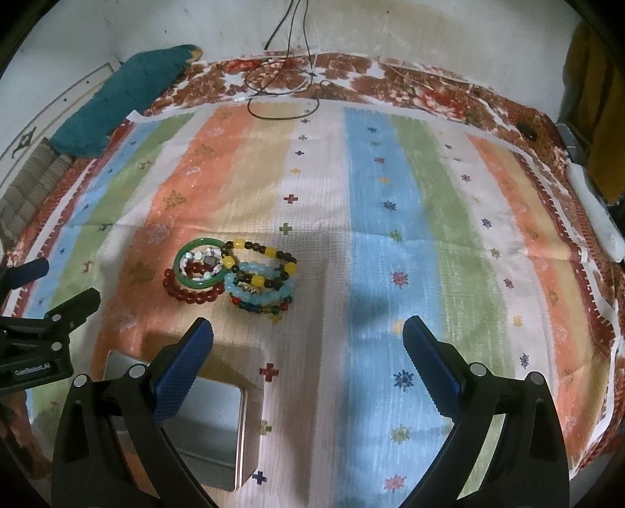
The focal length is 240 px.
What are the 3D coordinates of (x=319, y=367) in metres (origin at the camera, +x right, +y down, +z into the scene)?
(0.007, 0.108, 0.216)

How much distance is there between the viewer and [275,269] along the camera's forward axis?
0.276 m

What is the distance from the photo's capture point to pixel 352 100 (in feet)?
1.748

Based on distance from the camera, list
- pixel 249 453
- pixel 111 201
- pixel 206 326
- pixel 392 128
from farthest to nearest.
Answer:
pixel 392 128, pixel 111 201, pixel 249 453, pixel 206 326

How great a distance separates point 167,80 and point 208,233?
768mm

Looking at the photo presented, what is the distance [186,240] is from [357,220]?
231mm

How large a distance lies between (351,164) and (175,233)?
0.965ft

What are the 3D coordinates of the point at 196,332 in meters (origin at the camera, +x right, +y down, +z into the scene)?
(-0.050, 0.033, 0.093)

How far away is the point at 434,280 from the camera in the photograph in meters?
0.266

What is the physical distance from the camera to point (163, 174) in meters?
0.366

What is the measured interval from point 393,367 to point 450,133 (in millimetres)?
575

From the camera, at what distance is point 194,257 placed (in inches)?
11.03

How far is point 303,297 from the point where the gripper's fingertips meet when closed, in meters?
0.128

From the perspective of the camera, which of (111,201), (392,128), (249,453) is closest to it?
(249,453)

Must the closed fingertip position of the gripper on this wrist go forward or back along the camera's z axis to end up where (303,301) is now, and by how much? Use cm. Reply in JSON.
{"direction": "forward", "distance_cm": 12.5}

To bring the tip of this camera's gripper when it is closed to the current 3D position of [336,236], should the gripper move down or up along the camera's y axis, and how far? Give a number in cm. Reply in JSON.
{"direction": "up", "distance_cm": 6.0}

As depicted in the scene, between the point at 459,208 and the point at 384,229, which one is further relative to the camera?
the point at 459,208

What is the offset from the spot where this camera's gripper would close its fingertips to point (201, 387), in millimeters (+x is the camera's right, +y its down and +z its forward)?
(-82, 60, 14)

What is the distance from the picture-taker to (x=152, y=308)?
0.237m

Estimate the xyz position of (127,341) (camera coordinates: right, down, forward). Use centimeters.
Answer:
(-21.7, 10.1, 20.8)

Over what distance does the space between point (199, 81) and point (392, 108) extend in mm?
643

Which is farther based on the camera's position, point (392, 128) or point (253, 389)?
point (392, 128)

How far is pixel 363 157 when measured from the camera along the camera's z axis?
1.280 feet

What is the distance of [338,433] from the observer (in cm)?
17.8

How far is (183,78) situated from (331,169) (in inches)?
30.48

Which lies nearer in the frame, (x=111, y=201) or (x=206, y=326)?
(x=206, y=326)

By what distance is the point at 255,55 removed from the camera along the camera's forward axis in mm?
646
